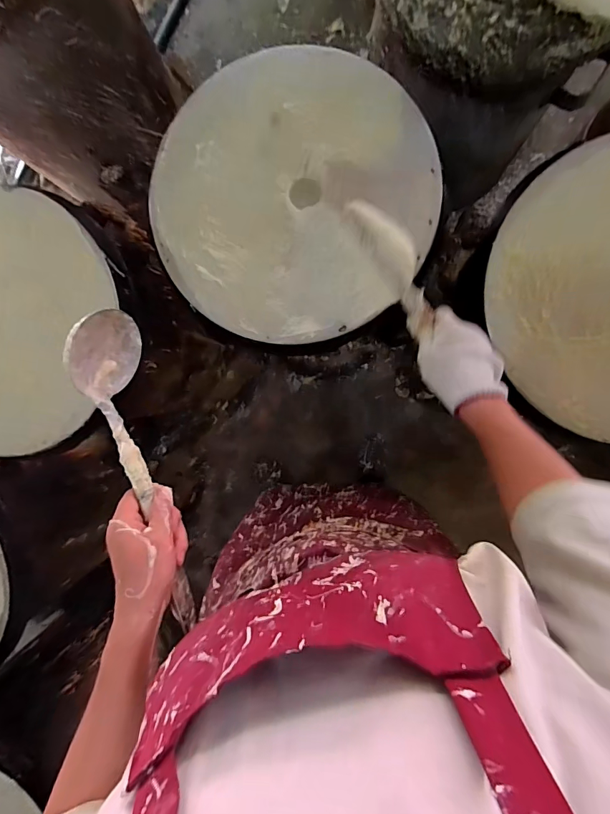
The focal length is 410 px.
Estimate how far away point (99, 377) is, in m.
0.39
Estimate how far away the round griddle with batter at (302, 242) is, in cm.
54.9
